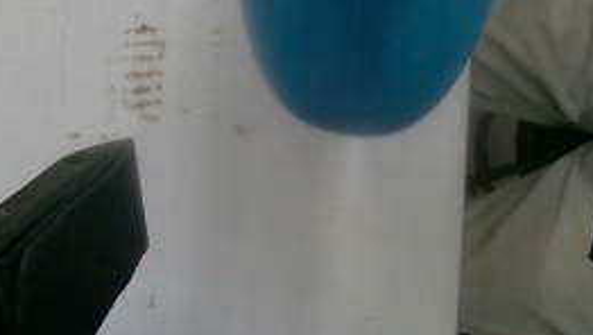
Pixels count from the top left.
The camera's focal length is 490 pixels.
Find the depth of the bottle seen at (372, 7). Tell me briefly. Around 3.2 in.
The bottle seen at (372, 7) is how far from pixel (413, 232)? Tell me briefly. Just about 11.3 in.
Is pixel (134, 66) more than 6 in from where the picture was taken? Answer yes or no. yes
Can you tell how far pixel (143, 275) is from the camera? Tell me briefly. 14.5 in.
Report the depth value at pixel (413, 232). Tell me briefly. 13.8 in, roughly.
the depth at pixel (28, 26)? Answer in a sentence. Pixel (28, 26) sits about 14.8 in away.
